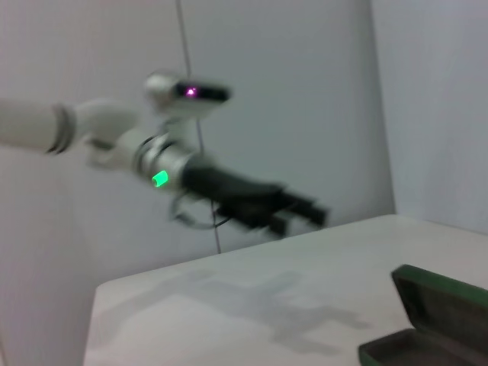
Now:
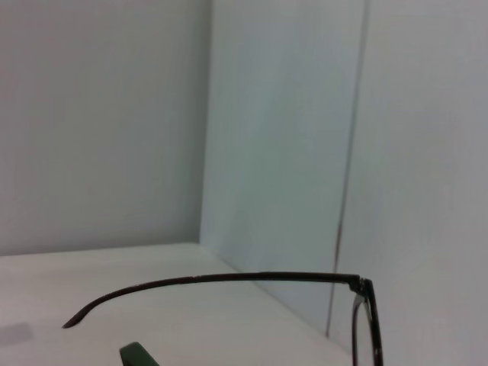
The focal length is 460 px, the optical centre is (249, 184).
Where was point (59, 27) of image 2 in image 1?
[235, 39]
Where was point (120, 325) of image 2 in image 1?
[356, 284]
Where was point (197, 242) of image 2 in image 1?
[395, 213]
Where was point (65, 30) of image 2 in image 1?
[240, 41]
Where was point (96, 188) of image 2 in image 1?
[291, 177]
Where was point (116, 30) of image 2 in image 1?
[281, 27]
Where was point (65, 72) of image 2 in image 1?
[247, 78]
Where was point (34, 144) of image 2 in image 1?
[234, 147]
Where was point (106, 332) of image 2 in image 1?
[345, 289]
